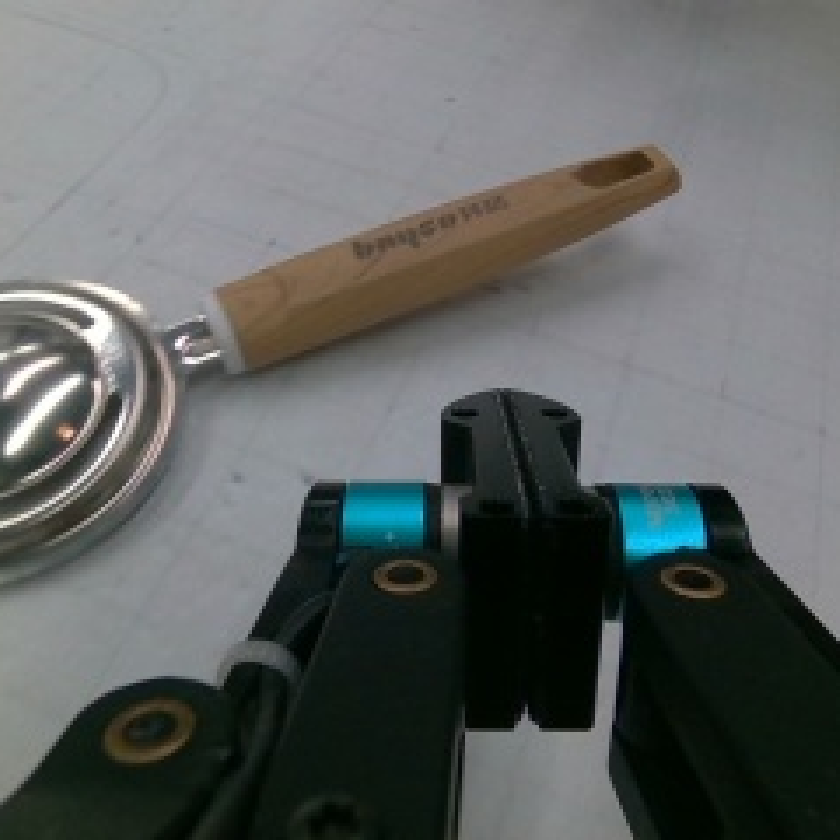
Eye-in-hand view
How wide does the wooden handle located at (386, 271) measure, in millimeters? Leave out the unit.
20
